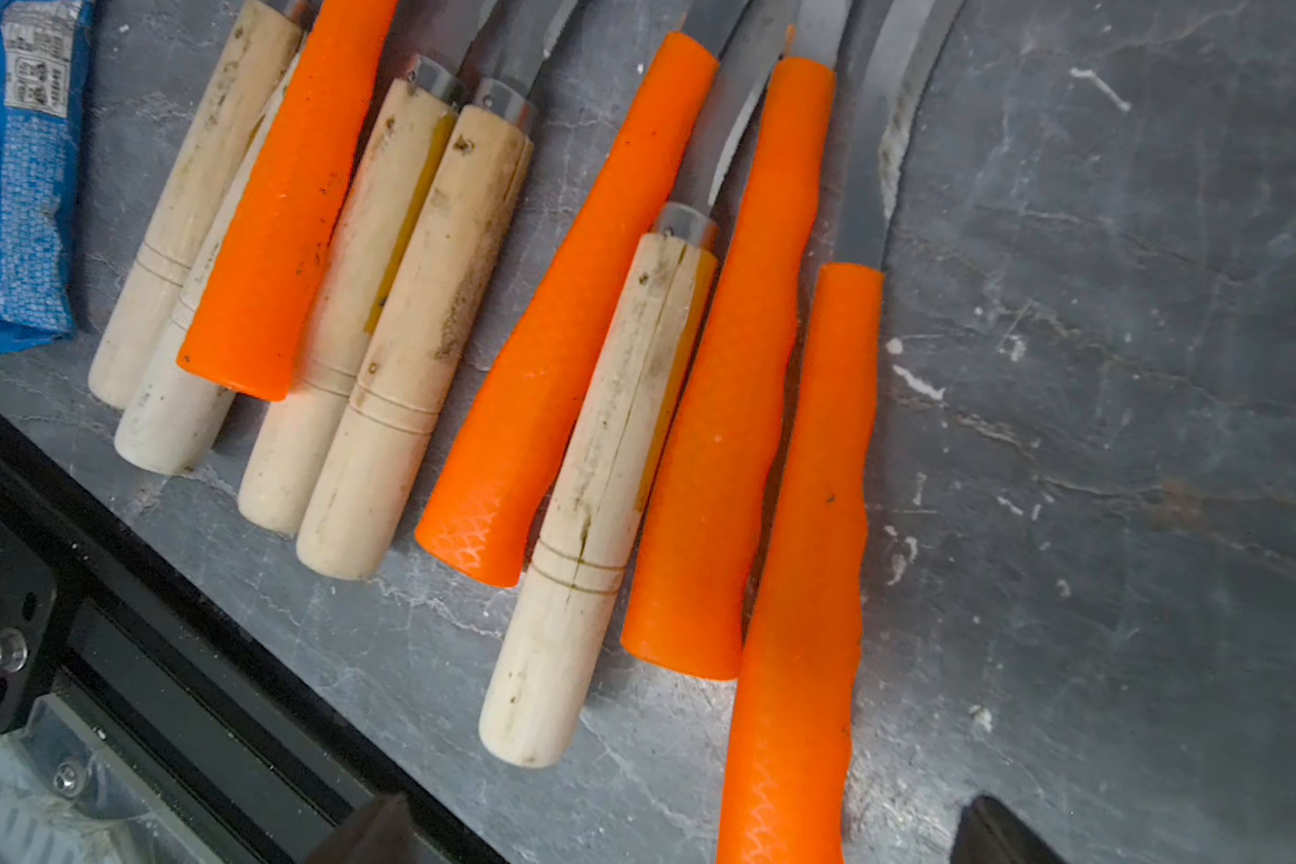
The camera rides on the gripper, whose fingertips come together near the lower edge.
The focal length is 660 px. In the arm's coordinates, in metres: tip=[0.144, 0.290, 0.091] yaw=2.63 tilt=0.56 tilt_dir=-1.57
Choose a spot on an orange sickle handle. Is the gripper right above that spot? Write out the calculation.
Orange sickle handle: pixel (792, 722)
Where the gripper would land: (770, 692)
Offset right in the picture ≈ 0.006 m
Offset up in the picture ≈ -0.006 m
Picture right, in the arm's axes = (cos(yaw), sin(yaw)) = (cos(2.63), sin(2.63)) = (-0.872, 0.490)
Picture up, in the arm's axes = (-sin(yaw), cos(yaw)) = (-0.490, -0.872)
Move = offset right * picture right + offset up * picture up = 0.006 * (-0.872, 0.490) + (-0.006) * (-0.490, -0.872) = (-0.002, 0.008) m
Goal = tip + move = (0.144, 0.290) + (-0.002, 0.008) = (0.142, 0.298) m
Distance to move = sqrt((-0.002)^2 + 0.008^2) = 0.008 m
Lined up (within 0.02 m)? 0.008 < 0.02, so yes
